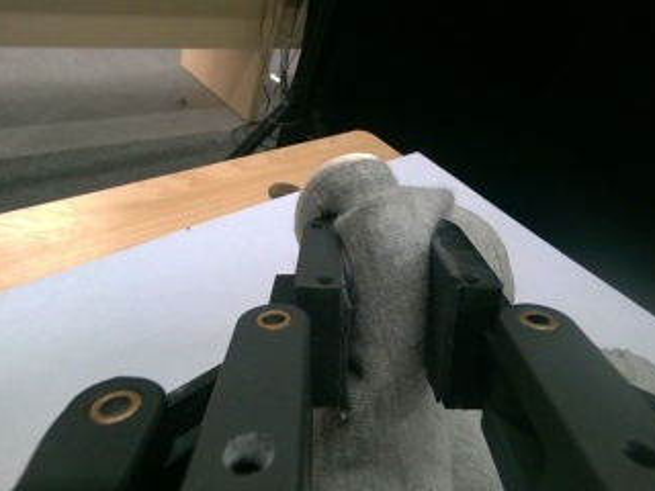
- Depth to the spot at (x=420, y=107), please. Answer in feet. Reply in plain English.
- I'd estimate 4.1 ft.
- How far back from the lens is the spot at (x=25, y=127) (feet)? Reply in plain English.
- Depth: 5.0 ft.
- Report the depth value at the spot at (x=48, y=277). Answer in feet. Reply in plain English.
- It's about 1.1 ft away.
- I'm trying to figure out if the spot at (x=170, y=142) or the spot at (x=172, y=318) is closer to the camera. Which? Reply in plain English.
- That would be the spot at (x=172, y=318).
